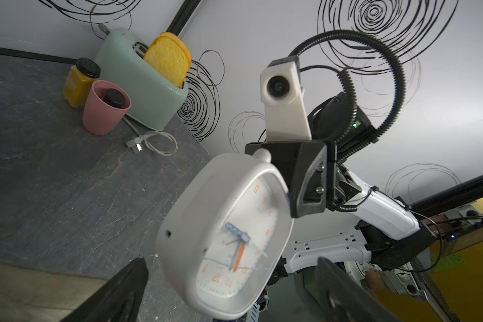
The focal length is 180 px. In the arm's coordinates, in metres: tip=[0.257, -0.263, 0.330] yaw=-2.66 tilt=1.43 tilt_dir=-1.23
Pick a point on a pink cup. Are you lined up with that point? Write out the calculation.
Pink cup: at (103, 109)
Going straight down, the gripper lands: below the image
Error right in the image: about -0.153 m
Error up in the image: about 0.323 m
Image right, in the arm's axes = (cos(yaw), sin(yaw)) = (cos(-2.66), sin(-2.66)) = (-0.886, -0.463)
Image up, in the arm's axes = (-sin(yaw), cos(yaw)) = (0.463, -0.886)
Move = error right * image right + error up * image up = -0.153 * (-0.886, -0.463) + 0.323 * (0.463, -0.886) = (0.285, -0.215) m
Goal = tip + move = (0.257, -0.263) + (0.285, -0.215) = (0.542, -0.478) m
Length of the move = sqrt(0.285^2 + (-0.215)^2) = 0.357 m
Lined up (within 0.02 m)? 0.357 >= 0.02, so no
